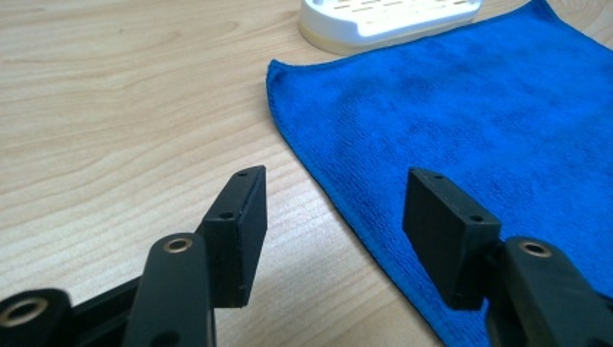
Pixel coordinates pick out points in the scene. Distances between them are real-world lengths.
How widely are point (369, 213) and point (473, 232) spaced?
7.6 cm

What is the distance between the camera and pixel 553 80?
230 mm

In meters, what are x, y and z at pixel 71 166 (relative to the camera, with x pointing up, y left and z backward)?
(0.003, 0.109, -0.144)

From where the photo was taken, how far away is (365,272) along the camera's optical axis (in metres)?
0.130

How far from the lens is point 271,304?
0.390 ft

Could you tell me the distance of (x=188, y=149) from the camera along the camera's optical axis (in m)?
0.158

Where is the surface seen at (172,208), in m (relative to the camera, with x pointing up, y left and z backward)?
(-0.015, 0.059, -0.137)

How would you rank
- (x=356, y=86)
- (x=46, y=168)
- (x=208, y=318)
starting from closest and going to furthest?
(x=208, y=318) → (x=46, y=168) → (x=356, y=86)

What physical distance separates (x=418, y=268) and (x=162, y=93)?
0.163 m

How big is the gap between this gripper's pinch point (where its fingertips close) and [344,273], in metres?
0.038

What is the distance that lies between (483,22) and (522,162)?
16.1 centimetres

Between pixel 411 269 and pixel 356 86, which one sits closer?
pixel 411 269

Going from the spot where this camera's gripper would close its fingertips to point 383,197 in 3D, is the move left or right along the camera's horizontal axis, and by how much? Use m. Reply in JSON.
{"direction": "right", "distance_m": 0.027}

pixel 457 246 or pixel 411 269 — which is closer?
pixel 457 246

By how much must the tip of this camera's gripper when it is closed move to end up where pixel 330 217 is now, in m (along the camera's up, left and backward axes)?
(-0.013, -0.001, -0.030)

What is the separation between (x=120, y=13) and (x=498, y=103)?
0.270 metres

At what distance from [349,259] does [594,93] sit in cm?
23.3

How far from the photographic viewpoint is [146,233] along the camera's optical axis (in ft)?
0.424

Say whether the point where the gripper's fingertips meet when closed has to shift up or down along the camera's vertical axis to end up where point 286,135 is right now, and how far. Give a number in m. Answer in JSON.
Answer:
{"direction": "up", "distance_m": 0.028}

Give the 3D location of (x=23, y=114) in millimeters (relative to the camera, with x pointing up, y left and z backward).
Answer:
(30, 145, -159)

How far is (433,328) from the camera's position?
118mm

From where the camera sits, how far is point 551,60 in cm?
24.8

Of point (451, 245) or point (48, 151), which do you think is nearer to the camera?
point (451, 245)

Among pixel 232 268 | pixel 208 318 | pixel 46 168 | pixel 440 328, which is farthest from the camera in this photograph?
pixel 46 168

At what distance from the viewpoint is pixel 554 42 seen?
266 mm

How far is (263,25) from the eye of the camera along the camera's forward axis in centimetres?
23.6

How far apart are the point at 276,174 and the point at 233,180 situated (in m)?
0.064
